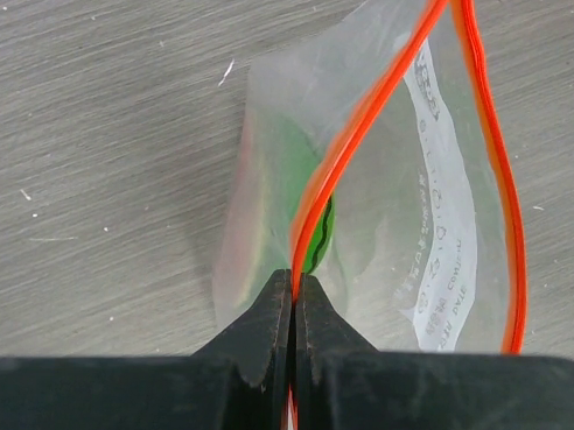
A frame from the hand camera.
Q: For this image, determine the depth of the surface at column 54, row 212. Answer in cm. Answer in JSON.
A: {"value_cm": 36.7}
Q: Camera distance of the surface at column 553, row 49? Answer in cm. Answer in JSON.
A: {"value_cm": 40.1}
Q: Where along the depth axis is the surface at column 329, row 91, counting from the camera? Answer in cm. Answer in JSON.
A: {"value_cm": 38.2}
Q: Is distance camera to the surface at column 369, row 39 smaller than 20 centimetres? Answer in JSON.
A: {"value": false}
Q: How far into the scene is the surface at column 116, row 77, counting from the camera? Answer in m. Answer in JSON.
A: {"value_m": 0.369}
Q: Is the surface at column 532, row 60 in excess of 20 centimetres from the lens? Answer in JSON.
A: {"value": true}
